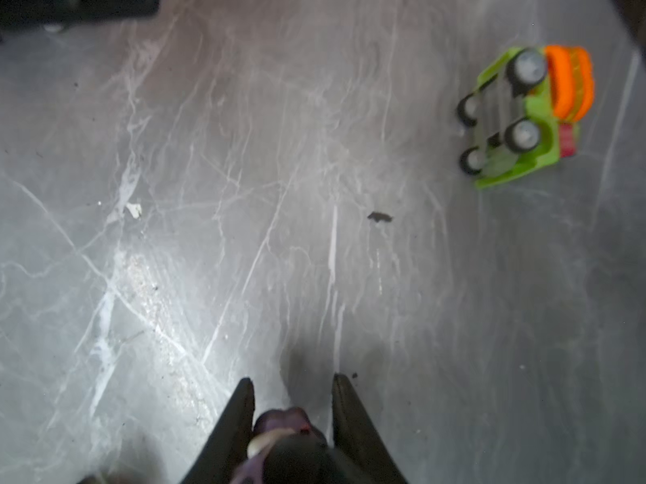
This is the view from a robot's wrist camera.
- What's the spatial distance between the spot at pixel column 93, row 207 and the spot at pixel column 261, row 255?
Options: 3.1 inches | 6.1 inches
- 3.1 inches
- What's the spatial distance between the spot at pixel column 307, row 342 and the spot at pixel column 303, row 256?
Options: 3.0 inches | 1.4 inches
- 1.4 inches
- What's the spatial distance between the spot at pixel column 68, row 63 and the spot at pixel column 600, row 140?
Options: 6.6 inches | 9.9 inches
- 9.9 inches
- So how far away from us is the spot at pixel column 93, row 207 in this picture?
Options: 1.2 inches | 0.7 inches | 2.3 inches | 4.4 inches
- 4.4 inches
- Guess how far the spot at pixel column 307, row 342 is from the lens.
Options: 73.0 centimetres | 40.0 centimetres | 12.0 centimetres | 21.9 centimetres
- 12.0 centimetres
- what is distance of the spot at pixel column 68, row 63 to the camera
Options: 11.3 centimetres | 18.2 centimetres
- 11.3 centimetres
